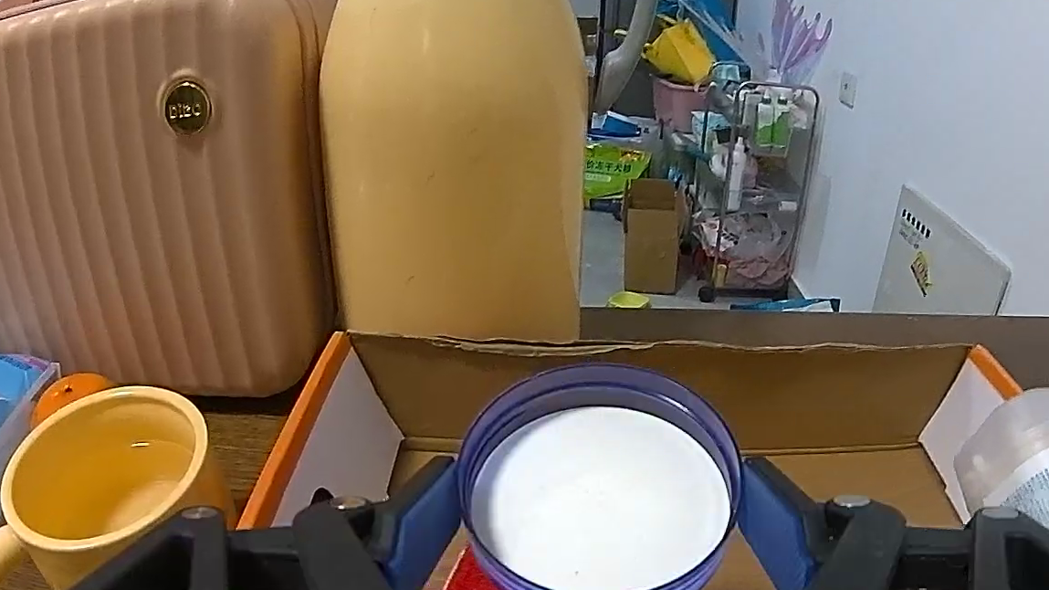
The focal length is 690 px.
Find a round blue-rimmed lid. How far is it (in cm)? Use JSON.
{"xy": [582, 385], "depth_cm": 16.7}
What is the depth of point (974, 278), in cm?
109.3
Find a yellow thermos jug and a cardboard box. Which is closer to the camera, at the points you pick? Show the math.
Yellow thermos jug: at (456, 100), depth ≈ 28.3 cm
Cardboard box: at (653, 216), depth ≈ 201.8 cm
Depths: 28.3 < 201.8
Closer: yellow thermos jug
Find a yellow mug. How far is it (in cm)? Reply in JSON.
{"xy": [120, 459], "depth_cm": 23.7}
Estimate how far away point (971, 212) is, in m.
1.123
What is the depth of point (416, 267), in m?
0.315
